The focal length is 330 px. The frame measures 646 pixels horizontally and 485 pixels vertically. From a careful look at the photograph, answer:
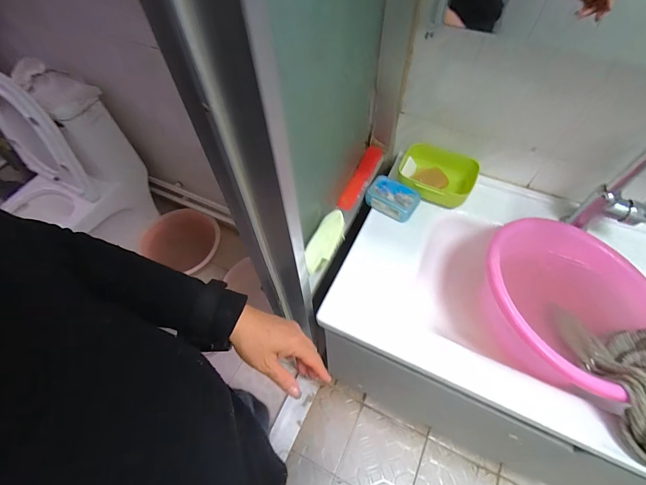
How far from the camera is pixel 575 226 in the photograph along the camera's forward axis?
0.685 meters

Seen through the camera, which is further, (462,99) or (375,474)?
(375,474)

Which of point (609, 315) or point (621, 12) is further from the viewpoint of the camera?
point (621, 12)

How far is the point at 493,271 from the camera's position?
548mm

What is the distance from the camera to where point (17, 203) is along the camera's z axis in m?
1.440

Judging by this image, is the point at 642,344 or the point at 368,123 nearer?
the point at 642,344

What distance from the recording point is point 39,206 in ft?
4.698

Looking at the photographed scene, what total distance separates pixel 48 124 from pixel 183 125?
0.442 meters

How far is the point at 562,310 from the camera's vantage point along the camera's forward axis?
2.593 ft

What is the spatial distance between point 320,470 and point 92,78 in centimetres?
171.5

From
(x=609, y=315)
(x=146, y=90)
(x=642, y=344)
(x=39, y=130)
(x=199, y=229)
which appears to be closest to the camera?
(x=642, y=344)

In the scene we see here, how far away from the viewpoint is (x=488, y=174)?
0.748 meters

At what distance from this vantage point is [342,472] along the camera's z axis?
115.0 centimetres

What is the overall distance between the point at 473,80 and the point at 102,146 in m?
1.380

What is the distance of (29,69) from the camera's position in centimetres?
118.9

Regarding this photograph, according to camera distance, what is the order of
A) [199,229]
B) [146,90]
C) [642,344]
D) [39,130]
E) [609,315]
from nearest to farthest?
[642,344] < [609,315] < [39,130] < [146,90] < [199,229]

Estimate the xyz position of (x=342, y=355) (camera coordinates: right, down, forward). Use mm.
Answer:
(51, 297, 865)

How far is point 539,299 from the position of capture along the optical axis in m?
0.823

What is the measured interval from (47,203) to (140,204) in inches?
14.02

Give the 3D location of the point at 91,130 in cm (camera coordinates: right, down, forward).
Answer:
(-88.7, -43.0, 126.6)

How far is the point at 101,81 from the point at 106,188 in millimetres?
435

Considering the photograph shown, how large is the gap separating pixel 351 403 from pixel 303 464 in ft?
0.858

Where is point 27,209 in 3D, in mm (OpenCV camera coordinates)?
(-1289, -146, 1441)
